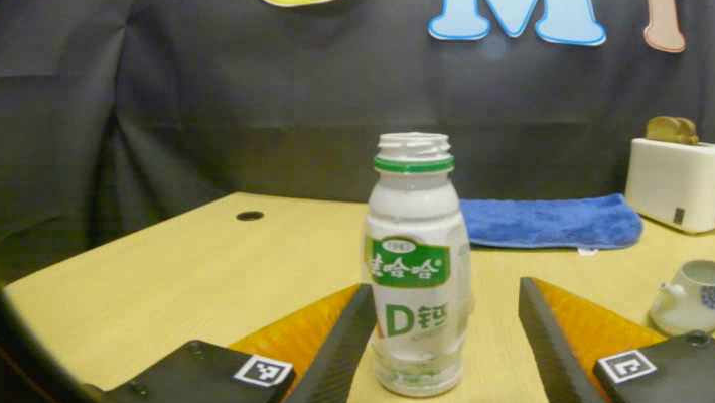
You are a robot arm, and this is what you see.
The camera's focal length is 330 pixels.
What's the camera depth reading for the point at (340, 367)?
A. 11 cm
B. 19 cm
Answer:
A. 11 cm
Quick one: depth of the point at (554, 164)?
A. 25 cm
B. 260 cm
C. 119 cm
D. 55 cm
Answer:
D. 55 cm
If you measured straight from the point at (554, 164) to the point at (340, 367) with a ruler, what would you get?
A. 61 cm
B. 41 cm
Answer:
A. 61 cm
Taking the point at (402, 317) as the reference, how far behind it is the point at (439, 74) in depth?
A. 22 cm
B. 13 cm
C. 38 cm
D. 8 cm
Answer:
C. 38 cm
The point at (697, 79) is how far from the camera?
A. 22 cm
B. 38 cm
Answer:
B. 38 cm
